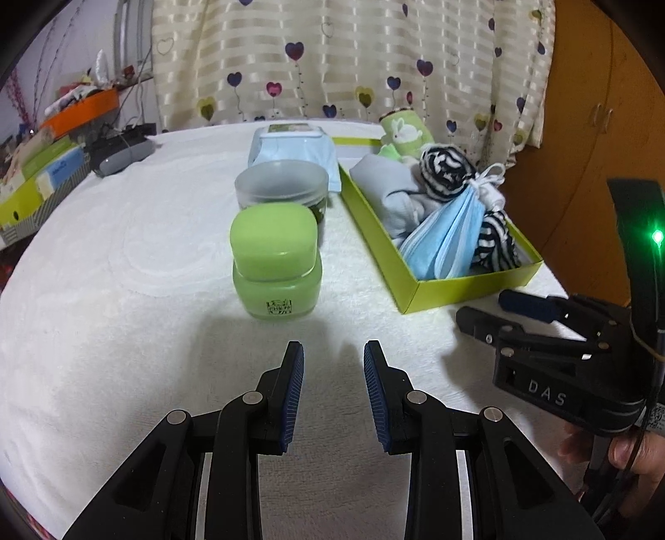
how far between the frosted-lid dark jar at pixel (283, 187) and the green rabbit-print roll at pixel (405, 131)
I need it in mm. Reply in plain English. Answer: 212 millimetres
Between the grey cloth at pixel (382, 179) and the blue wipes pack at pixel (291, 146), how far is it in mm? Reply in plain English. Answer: About 93 millimetres.
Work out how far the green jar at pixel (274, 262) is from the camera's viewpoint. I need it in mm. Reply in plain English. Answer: 121 millimetres or so.
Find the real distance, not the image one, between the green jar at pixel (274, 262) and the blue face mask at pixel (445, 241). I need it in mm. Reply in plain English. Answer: About 121 millimetres, straight-line.
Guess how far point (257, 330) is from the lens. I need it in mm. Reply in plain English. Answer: About 154 millimetres.
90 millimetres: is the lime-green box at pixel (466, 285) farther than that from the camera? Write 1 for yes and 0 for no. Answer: 1
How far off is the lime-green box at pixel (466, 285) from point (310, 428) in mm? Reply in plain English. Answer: It comes to 135 millimetres.
